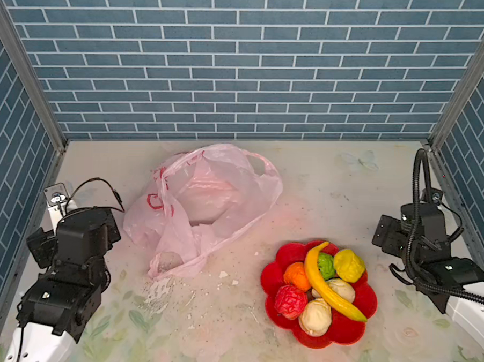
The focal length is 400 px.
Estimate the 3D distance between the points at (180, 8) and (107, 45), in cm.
22.0
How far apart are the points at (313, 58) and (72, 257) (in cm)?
78.4
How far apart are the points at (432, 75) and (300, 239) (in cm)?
58.7
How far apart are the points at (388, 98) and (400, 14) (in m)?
0.26
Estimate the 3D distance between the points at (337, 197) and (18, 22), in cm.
93.6
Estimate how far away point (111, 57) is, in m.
1.04
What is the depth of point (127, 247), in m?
0.99
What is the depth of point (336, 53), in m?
1.04
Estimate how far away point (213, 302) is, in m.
0.91
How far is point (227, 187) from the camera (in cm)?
110.6
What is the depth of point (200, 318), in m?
0.89
